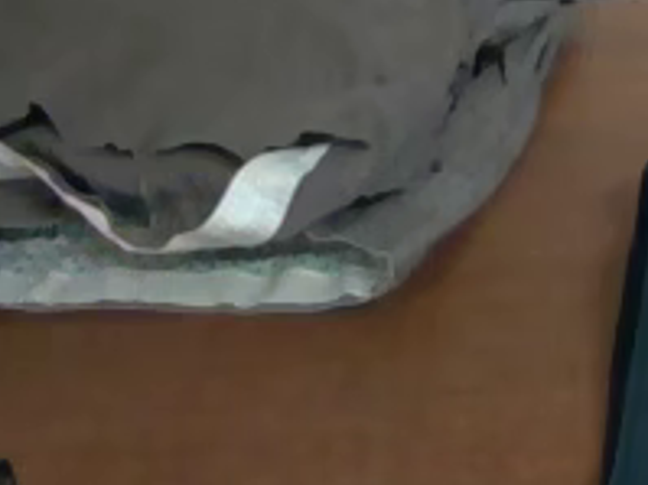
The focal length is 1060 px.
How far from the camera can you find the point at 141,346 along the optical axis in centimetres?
42.9

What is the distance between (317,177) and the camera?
0.414 metres

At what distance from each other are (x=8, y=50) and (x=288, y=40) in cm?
13.7

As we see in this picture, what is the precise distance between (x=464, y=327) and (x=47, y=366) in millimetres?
159

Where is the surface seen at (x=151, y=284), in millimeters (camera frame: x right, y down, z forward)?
(-64, 15, 441)

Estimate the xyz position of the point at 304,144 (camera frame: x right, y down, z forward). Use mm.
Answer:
(-6, -39, 428)

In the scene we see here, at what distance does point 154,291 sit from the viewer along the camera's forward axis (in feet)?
1.438

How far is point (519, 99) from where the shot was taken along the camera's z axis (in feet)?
1.569

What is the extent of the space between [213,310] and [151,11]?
19.9 centimetres

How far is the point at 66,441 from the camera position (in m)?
0.395

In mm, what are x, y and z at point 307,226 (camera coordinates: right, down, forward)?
(-4, -7, 411)

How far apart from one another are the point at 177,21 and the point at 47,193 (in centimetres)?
11.9

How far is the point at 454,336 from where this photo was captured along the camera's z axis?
384 mm

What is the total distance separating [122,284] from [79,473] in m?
0.089

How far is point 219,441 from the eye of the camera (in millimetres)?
375

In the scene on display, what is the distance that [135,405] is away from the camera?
1.316 ft

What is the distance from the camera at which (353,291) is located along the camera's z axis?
1.330 ft
